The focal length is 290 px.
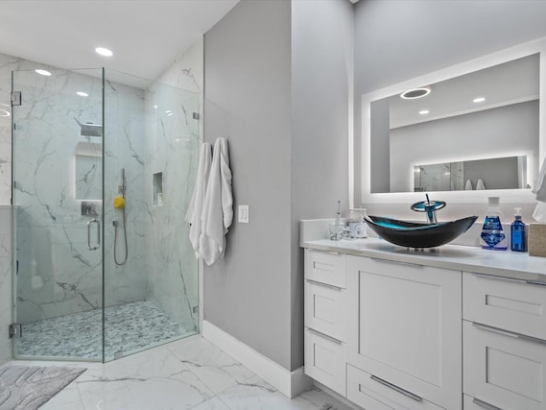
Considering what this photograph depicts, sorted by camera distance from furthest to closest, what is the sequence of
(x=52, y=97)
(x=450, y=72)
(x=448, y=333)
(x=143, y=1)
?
(x=52, y=97) > (x=143, y=1) > (x=450, y=72) > (x=448, y=333)

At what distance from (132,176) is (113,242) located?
0.60 m

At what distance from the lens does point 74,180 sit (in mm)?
2647

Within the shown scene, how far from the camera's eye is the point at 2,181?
276 centimetres

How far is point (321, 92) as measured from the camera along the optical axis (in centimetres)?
191

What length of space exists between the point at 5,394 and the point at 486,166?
310cm

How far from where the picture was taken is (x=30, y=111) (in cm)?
246

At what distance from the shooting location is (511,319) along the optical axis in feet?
3.23

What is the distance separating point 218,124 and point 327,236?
1280 mm

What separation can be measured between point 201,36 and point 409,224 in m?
2.36

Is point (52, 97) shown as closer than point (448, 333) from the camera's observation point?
No

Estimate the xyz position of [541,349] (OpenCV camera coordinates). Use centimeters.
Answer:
(89, 47, 92)

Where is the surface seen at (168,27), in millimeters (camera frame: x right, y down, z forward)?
(-888, -1512, 2466)

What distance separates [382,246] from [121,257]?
7.16 feet

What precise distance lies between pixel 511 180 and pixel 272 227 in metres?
1.35

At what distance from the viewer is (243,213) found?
2.09 m

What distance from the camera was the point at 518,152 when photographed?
4.81 feet

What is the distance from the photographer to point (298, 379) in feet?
5.65

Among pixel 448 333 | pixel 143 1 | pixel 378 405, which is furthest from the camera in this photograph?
pixel 143 1

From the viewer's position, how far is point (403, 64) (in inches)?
75.6

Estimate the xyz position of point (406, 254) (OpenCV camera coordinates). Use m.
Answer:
(0.61, 0.23, 1.28)

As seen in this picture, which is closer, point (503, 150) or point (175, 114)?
point (503, 150)

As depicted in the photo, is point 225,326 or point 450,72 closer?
point 450,72
